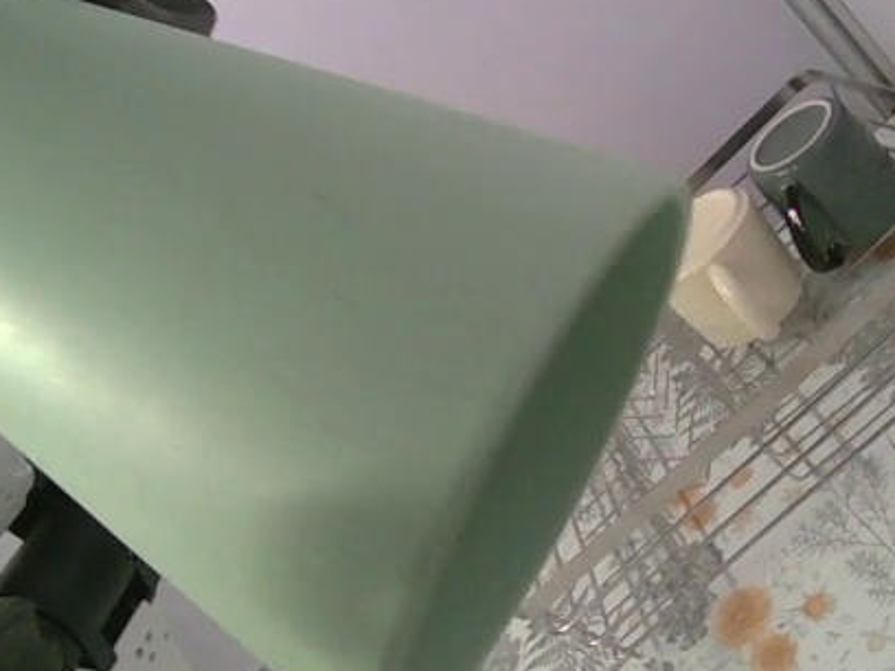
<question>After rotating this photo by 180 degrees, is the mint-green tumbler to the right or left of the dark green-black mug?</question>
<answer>Right</answer>
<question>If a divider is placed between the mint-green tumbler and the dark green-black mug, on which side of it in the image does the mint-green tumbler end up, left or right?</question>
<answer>Left</answer>
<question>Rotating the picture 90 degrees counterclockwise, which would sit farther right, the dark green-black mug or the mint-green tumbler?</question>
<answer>The mint-green tumbler</answer>
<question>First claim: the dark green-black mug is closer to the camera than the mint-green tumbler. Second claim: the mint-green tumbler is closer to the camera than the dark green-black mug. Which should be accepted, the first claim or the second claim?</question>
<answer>The second claim</answer>
